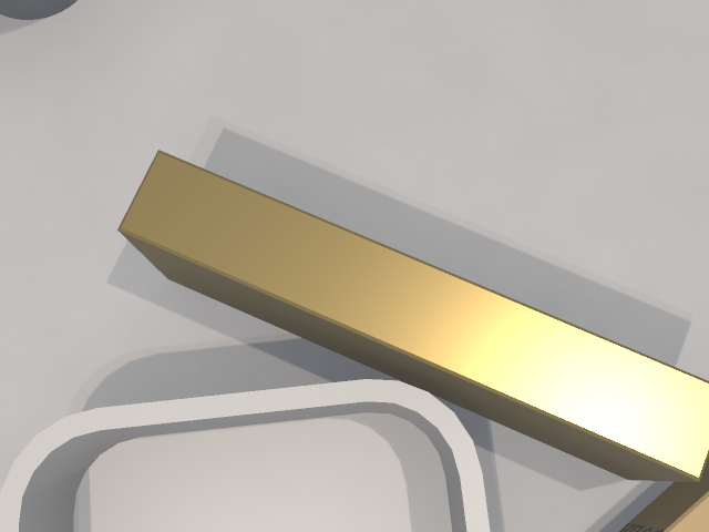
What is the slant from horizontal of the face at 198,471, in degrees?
0
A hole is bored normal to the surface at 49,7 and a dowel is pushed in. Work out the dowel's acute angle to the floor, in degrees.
10
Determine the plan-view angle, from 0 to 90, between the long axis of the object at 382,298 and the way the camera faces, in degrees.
63
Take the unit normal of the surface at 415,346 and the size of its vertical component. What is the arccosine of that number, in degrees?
0
